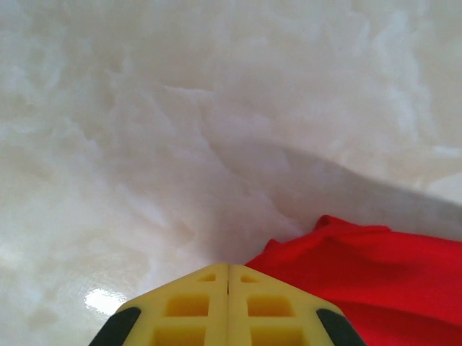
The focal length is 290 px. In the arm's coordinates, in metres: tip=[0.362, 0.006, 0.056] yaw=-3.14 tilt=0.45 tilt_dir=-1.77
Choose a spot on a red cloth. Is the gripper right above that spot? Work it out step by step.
Red cloth: pixel (393, 281)
Where the gripper would land: (220, 245)
Error right in the picture ≈ 0.083 m
Error up in the picture ≈ -0.017 m
Picture right, in the arm's axes = (cos(yaw), sin(yaw)) = (cos(-3.14), sin(-3.14)) = (-1.000, -0.002)
Picture up, in the arm's axes = (-sin(yaw), cos(yaw)) = (0.002, -1.000)
Move = error right * picture right + error up * picture up = 0.083 * (-1.000, -0.002) + (-0.017) * (0.002, -1.000) = (-0.083, 0.017) m
New position = tip + move = (0.362, 0.006) + (-0.083, 0.017) = (0.279, 0.023) m
Distance to move = sqrt((-0.083)^2 + 0.017^2) = 0.085 m
Lined up (within 0.02 m)? 0.085 >= 0.02, so no
